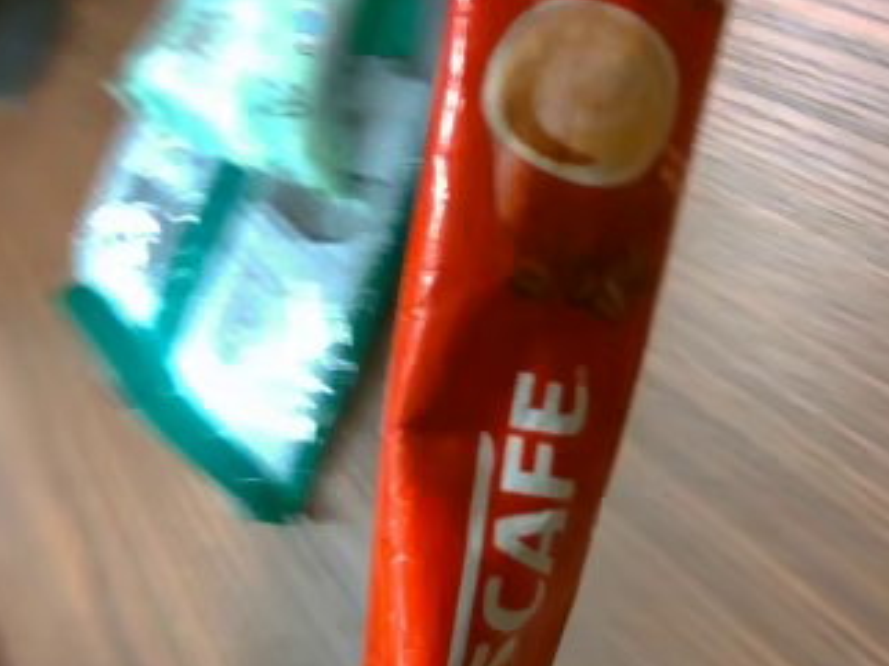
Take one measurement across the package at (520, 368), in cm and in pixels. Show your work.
True span ~ 2.2 cm
Endpoints: (398, 339), (629, 395)
Span in the image = sqrt((629 - 398)**2 + (395 - 339)**2) = 238 px
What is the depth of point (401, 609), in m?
0.086
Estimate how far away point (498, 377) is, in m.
0.082
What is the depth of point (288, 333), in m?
0.238
